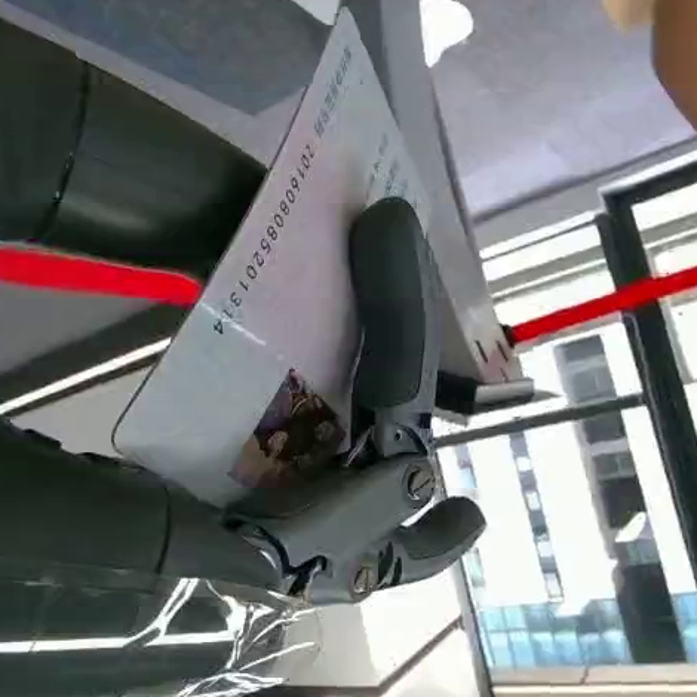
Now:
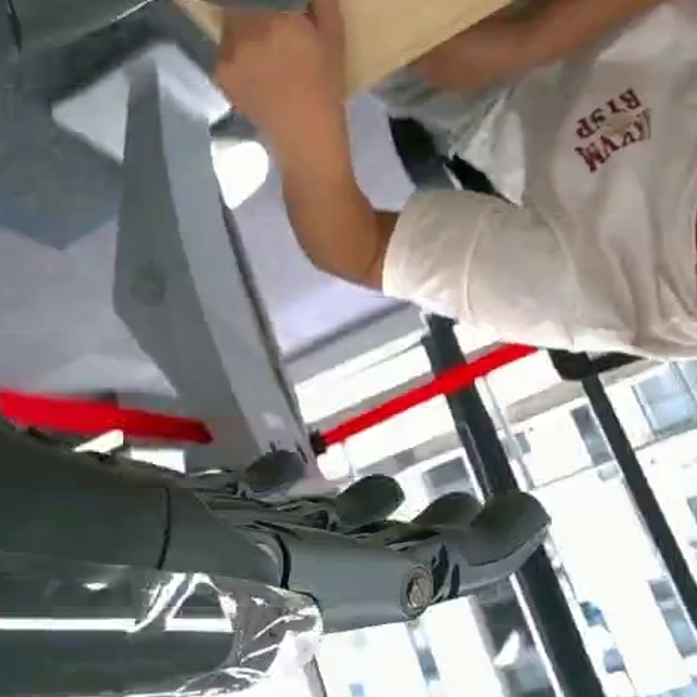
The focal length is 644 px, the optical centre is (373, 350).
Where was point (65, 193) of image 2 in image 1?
[258, 61]
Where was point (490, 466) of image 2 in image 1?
[654, 363]
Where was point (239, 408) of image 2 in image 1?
[446, 310]
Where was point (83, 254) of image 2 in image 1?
[268, 122]
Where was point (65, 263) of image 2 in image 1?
[250, 131]
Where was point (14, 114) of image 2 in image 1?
out of view
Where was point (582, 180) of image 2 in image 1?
out of view
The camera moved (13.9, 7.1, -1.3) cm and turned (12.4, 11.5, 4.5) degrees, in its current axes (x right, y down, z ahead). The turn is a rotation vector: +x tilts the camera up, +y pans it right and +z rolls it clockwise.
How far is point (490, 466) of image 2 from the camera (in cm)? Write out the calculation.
Same point in image 1: (654, 363)
Lens distortion: small
Corrected for the turn = (654, 363) rotated by (-12.4, -11.5, -4.5) degrees = (521, 484)
Disparity in x = 521 - 490 = 31 px
Pixels from centre = 521 - 373 = 148 px
Depth = (focal length × move right - pixels from centre × move ahead) / disparity = (644 × 13.9 - 148 × (-1.3)) / 31 = (8951.6 - (-192.4)) / 31 = 9144 / 31 = 295.0 cm
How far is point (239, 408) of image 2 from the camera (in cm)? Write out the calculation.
Same point in image 1: (446, 310)
Lens distortion: small
Corrected for the turn = (446, 310) rotated by (-12.4, -11.5, -4.5) degrees = (318, 450)
Disparity in x = 318 - 239 = 79 px
Pixels from centre = 318 - 373 = -55 px
Depth = (focal length × move right - pixels from centre × move ahead) / disparity = (644 × 13.9 - (-55) × (-1.3)) / 79 = (8951.6 - 71.5) / 79 = 8880.1 / 79 = 112.4 cm
